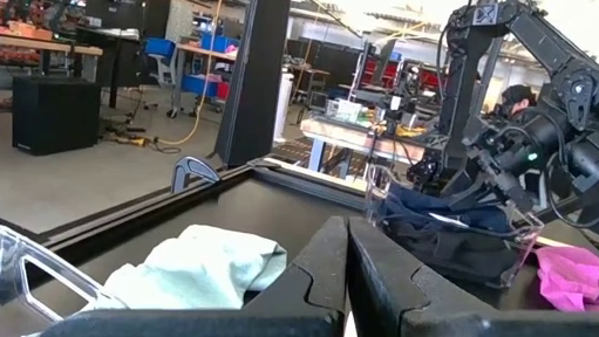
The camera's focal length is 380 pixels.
Need depth of point (382, 29) from the camera. Measure in meters.
Answer:
5.0 m
what is distance between point (83, 108) and point (580, 71)
Measure in meters.
Answer:
4.1 m
is the camera less than 0.8 m away from point (564, 84)
(yes/no)
Answer:
yes
What's the camera's distance to point (83, 108), in meters?
Answer:
3.8 m
Which sits closer to the camera, point (326, 130) or point (580, 71), in this frame?
Answer:
point (580, 71)
How much distance lies between point (564, 84) and point (382, 29), point to point, in meters?
Answer:
4.9 m
Point (27, 155) is how far from the camera, in meters?
Answer:
3.5 m
